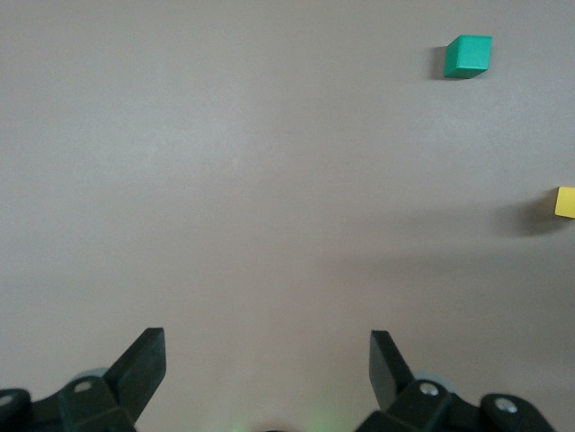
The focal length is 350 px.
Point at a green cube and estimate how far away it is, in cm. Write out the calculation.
Pixel: (468, 53)
Opposite edges: (468, 35), (468, 77)
Apparent size = 77 - 35 = 42 px
Actual size ≈ 6.3 cm
Depth = focal length * actual size / apparent size = 350 * 6.3 / 42 = 52.5 cm
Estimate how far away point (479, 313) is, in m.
0.635
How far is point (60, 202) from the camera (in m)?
0.630
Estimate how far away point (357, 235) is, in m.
0.622
